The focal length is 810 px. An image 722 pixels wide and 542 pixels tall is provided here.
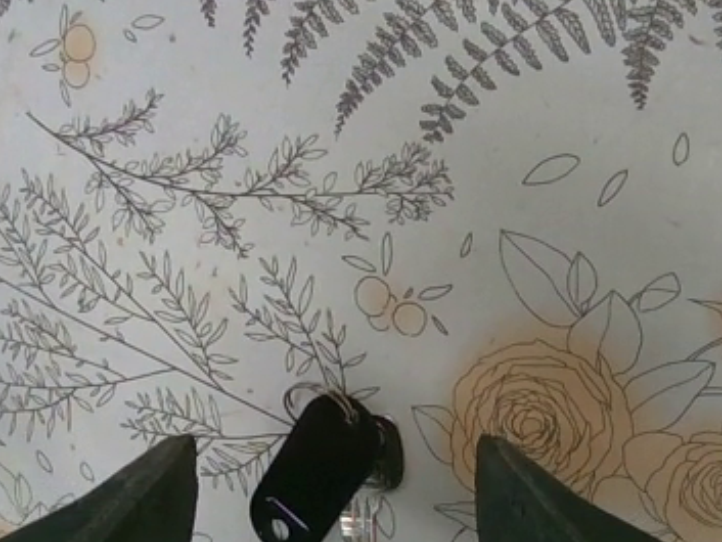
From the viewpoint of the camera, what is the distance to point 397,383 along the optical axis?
192mm

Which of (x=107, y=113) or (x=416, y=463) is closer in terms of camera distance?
(x=416, y=463)

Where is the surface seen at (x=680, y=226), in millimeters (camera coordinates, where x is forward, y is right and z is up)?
(169, 66, 9)

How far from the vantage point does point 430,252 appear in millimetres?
188

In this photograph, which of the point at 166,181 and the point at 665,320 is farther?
the point at 166,181

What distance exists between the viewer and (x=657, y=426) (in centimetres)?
17.2

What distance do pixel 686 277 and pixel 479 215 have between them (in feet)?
0.15

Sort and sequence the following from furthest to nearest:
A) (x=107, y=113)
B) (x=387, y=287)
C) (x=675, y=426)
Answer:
(x=107, y=113), (x=387, y=287), (x=675, y=426)

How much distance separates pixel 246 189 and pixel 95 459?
90 mm

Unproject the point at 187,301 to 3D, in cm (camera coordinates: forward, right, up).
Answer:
(21.0, -4.6, -0.8)

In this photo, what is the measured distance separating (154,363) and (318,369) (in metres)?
0.05

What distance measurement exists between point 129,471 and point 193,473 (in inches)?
0.92

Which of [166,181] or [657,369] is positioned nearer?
[657,369]

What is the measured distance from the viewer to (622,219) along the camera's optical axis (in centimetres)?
17.3

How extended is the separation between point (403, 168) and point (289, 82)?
0.04 meters

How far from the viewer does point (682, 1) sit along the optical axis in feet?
0.55

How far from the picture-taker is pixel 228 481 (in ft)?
0.69

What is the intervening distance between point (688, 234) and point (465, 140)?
0.05m

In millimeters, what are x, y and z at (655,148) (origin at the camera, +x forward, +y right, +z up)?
(171, 61, 25)

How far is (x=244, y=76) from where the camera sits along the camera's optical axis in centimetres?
20.2

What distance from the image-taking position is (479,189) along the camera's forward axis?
7.22 inches

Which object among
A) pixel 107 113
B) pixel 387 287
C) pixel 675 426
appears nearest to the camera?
pixel 675 426

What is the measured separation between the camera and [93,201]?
0.22m
